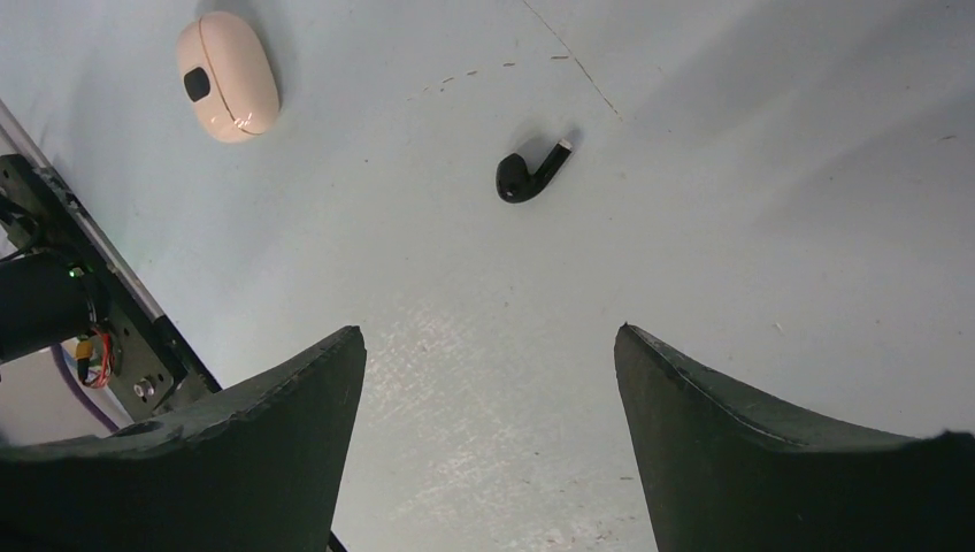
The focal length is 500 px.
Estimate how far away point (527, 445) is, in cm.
23.7
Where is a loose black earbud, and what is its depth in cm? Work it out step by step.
Location: (521, 188)
Edge pixels: (496, 183), (562, 165)
Size in the image = √((562 - 496)² + (183 - 165)²) = 68 px
Real size ≈ 2.6 cm
Depth = focal length × real size / size in the image = 500 × 2.6 / 68 = 19.1 cm
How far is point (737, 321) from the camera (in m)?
0.176
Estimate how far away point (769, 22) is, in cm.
14.4
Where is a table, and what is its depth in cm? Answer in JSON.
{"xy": [759, 184], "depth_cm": 15.9}
